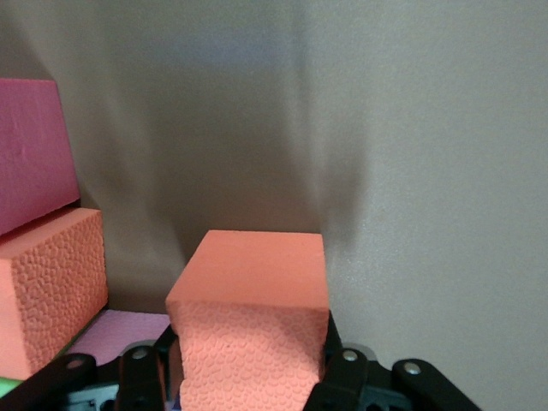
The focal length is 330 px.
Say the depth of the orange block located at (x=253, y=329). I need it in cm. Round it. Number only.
12
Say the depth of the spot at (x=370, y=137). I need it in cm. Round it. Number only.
15
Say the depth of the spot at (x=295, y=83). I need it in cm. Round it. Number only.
15
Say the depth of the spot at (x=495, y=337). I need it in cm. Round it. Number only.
19
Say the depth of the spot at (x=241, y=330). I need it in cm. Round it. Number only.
12
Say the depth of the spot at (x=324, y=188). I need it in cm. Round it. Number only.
16
